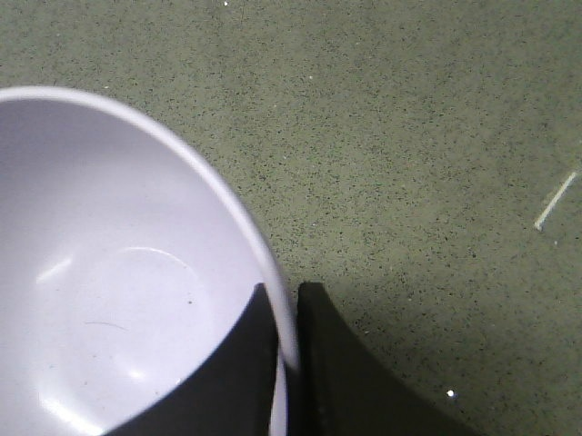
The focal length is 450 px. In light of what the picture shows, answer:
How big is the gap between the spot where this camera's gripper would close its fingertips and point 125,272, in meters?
0.07

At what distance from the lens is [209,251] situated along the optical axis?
0.485 ft

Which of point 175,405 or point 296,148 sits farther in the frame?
point 296,148

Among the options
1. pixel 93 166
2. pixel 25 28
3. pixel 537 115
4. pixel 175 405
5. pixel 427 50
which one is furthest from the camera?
pixel 25 28

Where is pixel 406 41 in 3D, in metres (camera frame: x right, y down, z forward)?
(0.141, -0.198, 0.549)

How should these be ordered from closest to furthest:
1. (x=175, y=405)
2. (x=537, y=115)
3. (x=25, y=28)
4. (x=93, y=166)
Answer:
(x=175, y=405) < (x=93, y=166) < (x=537, y=115) < (x=25, y=28)

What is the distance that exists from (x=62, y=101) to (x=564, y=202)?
0.44m

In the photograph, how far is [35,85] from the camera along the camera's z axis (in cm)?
55.8

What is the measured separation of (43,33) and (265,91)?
0.33 m

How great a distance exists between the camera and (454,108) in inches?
19.25

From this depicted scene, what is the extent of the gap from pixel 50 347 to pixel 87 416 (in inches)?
1.06

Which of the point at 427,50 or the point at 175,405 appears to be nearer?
the point at 175,405

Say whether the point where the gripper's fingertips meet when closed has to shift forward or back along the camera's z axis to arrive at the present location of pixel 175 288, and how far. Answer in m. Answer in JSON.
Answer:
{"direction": "forward", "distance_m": 0.035}

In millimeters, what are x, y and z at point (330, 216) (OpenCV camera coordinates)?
(39, 12, 431)

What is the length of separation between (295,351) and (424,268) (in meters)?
0.33

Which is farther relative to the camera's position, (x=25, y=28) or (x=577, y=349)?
(x=25, y=28)

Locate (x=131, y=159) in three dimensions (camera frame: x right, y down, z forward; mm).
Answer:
(-47, -13, 134)

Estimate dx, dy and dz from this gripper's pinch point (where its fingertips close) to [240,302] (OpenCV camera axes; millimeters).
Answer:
(-16, 2, 27)

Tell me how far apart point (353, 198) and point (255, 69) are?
215 millimetres

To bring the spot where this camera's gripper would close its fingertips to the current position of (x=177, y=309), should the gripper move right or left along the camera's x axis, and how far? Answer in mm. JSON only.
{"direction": "left", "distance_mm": 39}

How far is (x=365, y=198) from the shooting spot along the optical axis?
0.44 meters

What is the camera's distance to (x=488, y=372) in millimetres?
352

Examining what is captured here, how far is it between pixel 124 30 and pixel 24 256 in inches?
20.81

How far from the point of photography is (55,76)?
565mm

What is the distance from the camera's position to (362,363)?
0.261 feet

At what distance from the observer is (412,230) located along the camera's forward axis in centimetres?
41.9

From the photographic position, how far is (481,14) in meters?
0.56
